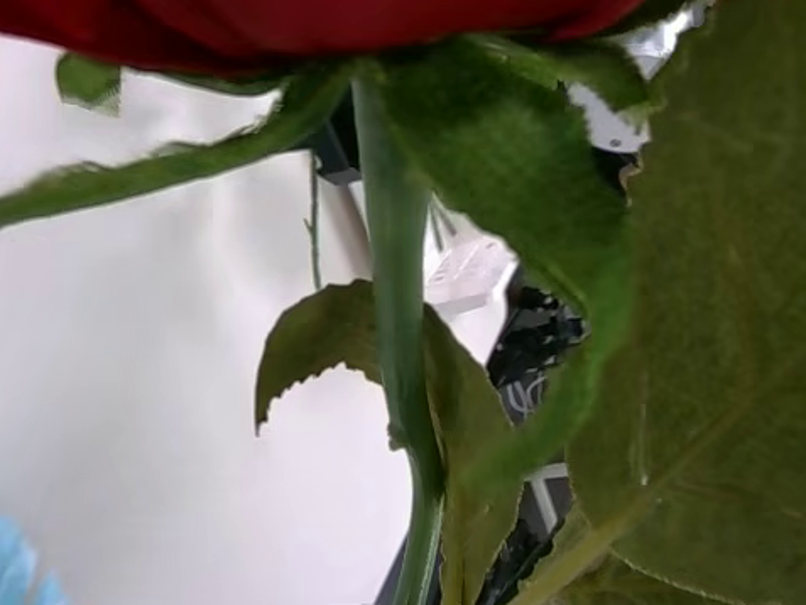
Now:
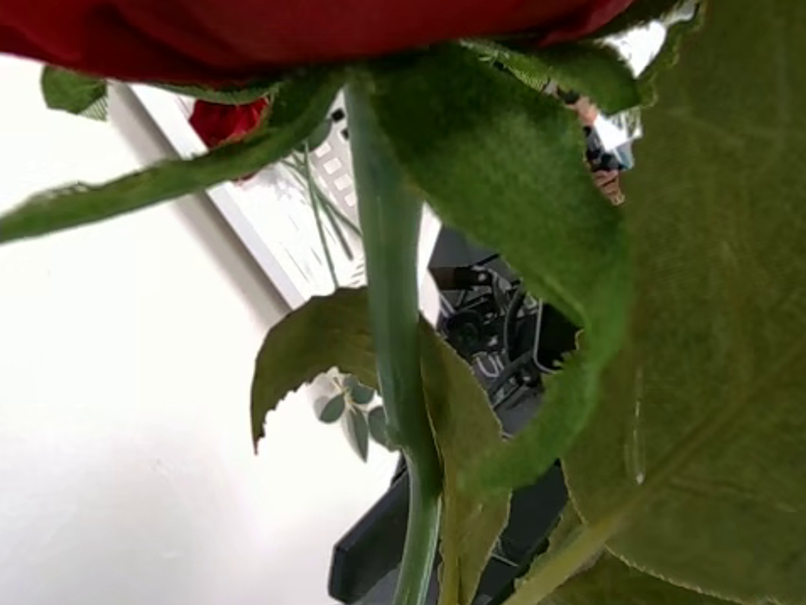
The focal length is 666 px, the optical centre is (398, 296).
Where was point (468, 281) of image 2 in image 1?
[535, 301]
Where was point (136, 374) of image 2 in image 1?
[255, 297]
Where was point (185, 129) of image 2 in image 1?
hidden
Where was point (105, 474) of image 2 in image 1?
[219, 374]
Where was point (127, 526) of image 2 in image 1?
[228, 425]
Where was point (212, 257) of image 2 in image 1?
[329, 215]
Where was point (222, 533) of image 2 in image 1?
[298, 457]
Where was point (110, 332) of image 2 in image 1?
[242, 254]
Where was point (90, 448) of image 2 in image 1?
[211, 349]
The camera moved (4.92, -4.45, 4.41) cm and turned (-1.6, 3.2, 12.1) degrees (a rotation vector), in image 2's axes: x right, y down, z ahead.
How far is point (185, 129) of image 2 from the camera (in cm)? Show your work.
Same point in image 1: hidden, so can't triangulate
Depth by eye: about 65.0 cm
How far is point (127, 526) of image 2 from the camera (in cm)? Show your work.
Same point in image 1: (228, 425)
Lens distortion: small
Corrected for the turn = (228, 425) rotated by (1.6, -3.2, -12.1) degrees = (219, 445)
Disparity in x = 219 - 127 = 92 px
Pixels from centre = 219 - 398 = -179 px
Depth = (focal length * move right - pixels from centre * move ahead) / disparity = (666 * 4.92 - (-179) * 4.41) / 92 = (3276.72 - (-789.39)) / 92 = 4066.11 / 92 = 44.2 cm
